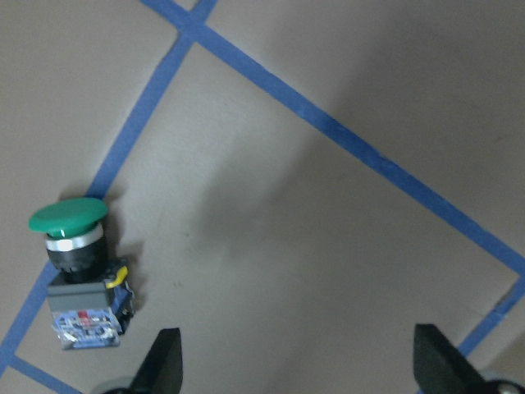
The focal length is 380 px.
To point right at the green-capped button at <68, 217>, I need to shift 11.2 centimeters to the left and 4.4 centimeters up.
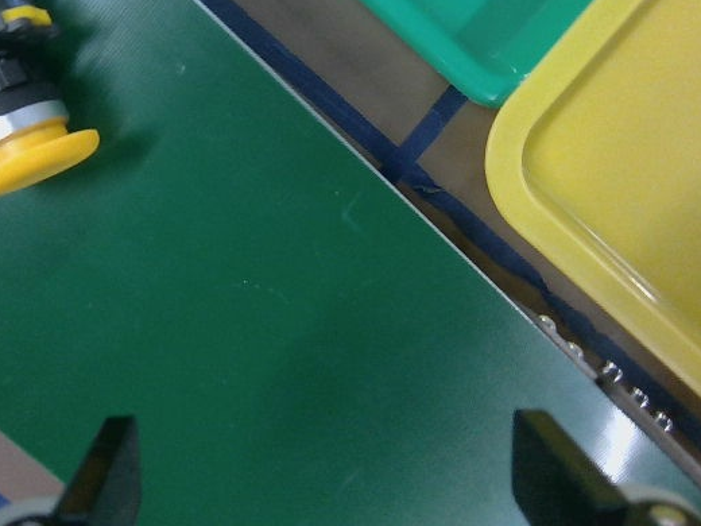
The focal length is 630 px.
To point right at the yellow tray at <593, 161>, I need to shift 12.7 centimeters to the right and 6.3 centimeters up.
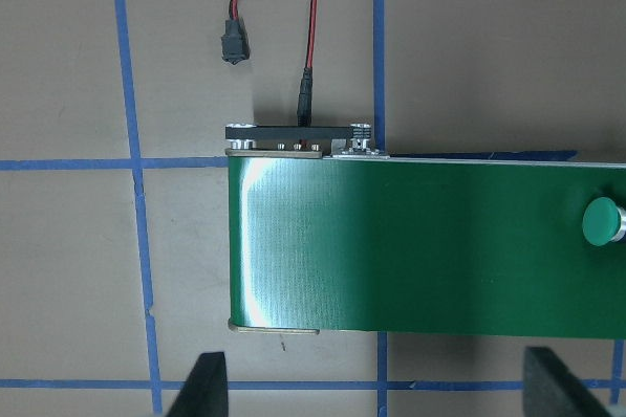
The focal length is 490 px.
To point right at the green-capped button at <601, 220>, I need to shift 19.7 centimeters to the right and 0.5 centimeters up.
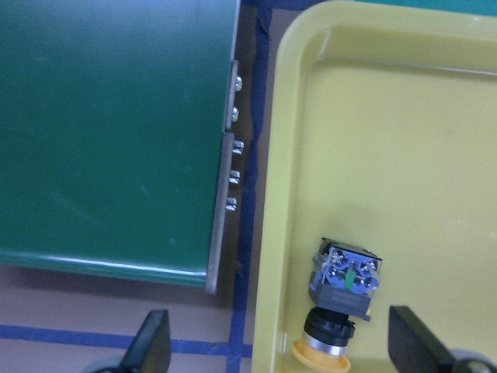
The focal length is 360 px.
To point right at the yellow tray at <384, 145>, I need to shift 7.8 centimeters to the right and 7.5 centimeters up.
